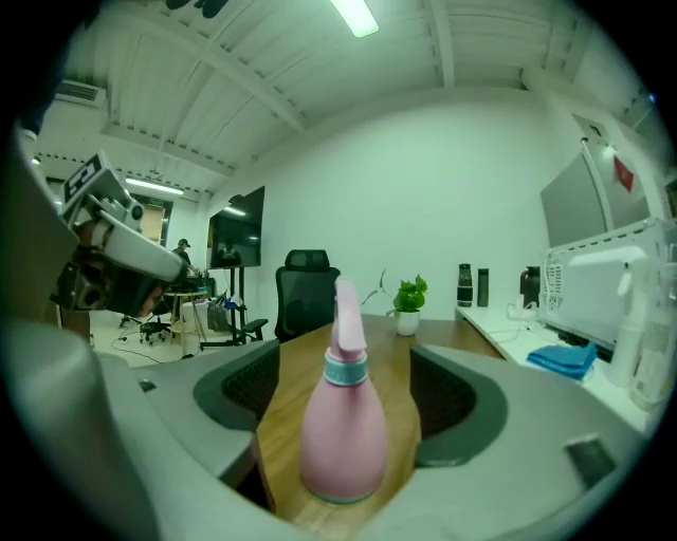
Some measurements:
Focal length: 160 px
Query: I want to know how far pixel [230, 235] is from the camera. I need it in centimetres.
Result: About 141.0 centimetres
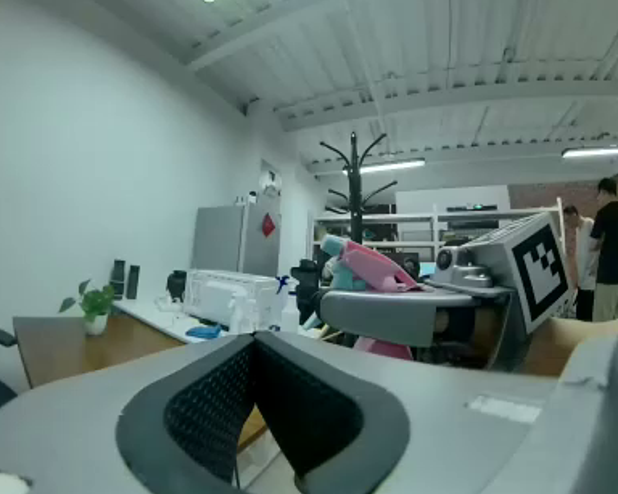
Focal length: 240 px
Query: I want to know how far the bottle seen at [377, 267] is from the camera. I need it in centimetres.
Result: About 19.6 centimetres
